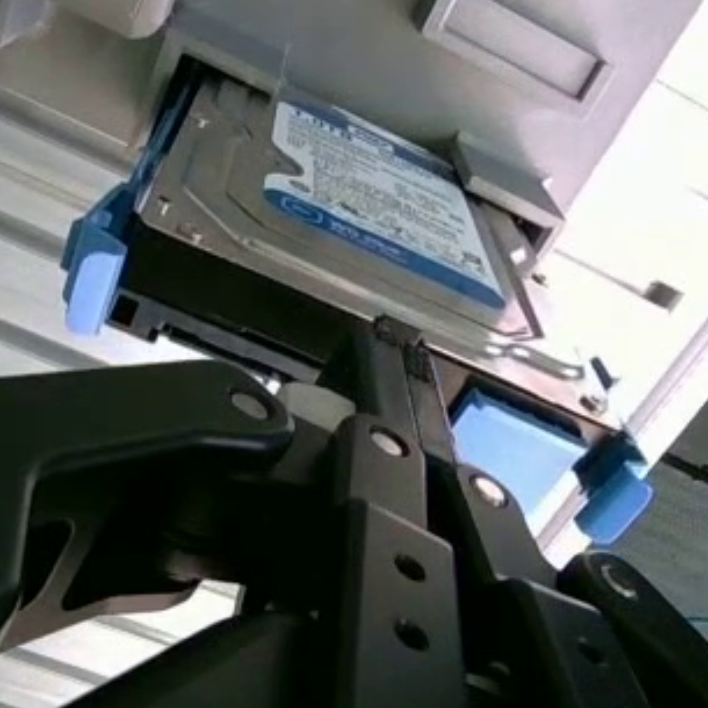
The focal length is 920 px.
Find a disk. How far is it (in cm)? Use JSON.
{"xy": [337, 200], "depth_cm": 20.9}
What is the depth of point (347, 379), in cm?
14.1
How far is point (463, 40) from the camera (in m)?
0.27
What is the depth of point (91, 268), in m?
0.15
